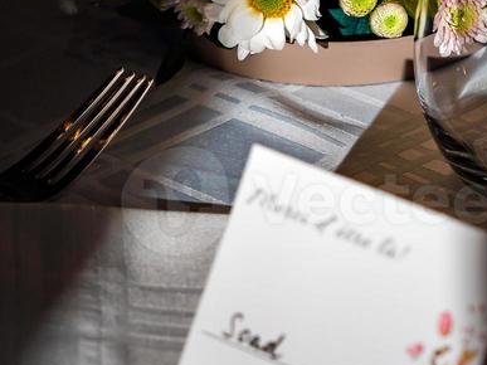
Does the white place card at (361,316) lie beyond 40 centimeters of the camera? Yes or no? Yes.
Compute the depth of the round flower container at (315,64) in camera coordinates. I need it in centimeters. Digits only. 72.6
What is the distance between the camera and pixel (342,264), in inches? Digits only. 23.1
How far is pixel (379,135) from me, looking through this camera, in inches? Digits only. 27.8
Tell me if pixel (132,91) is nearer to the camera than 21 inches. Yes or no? No.
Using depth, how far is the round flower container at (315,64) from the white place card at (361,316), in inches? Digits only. 6.1
